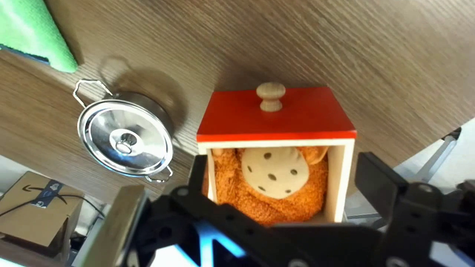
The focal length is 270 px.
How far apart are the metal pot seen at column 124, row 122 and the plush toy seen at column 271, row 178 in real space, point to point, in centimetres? 16 centimetres
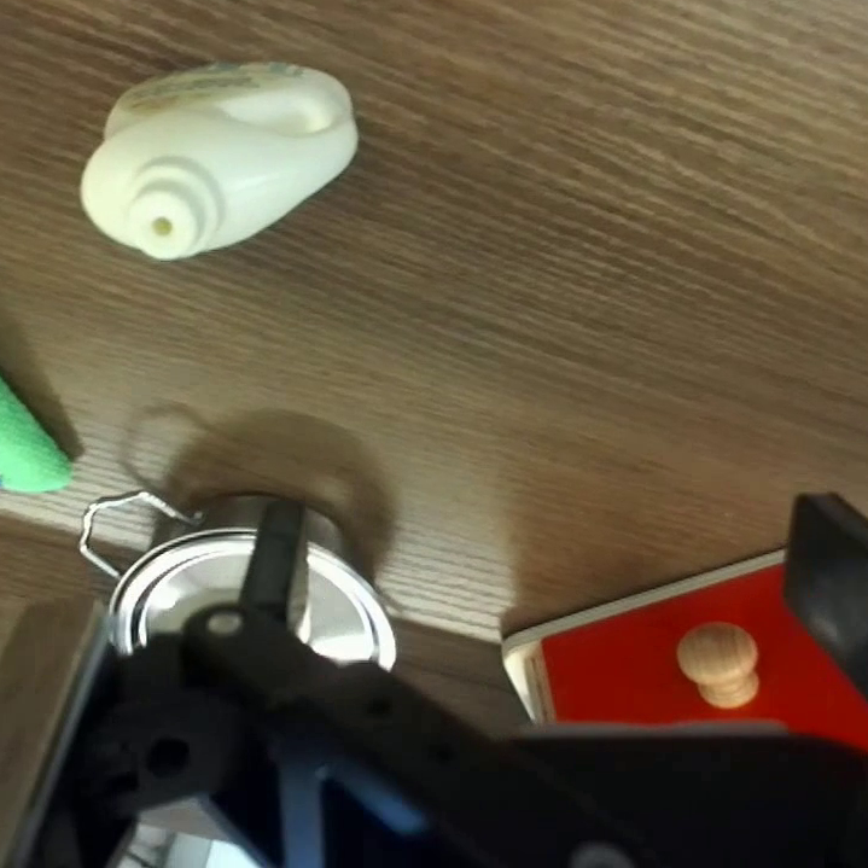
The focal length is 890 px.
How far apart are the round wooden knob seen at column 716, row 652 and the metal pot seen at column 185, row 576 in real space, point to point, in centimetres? 18 centimetres
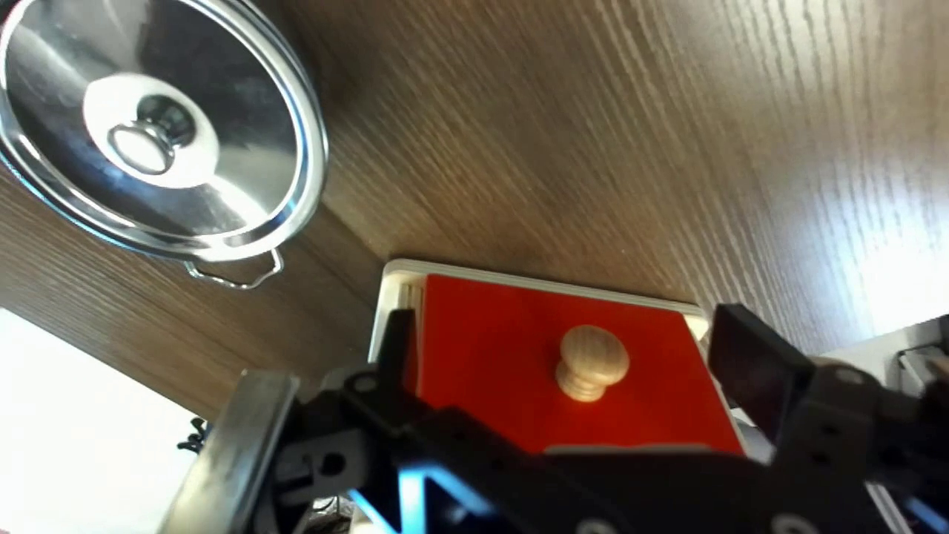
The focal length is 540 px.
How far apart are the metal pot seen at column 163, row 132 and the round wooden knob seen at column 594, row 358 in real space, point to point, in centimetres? 15 centimetres
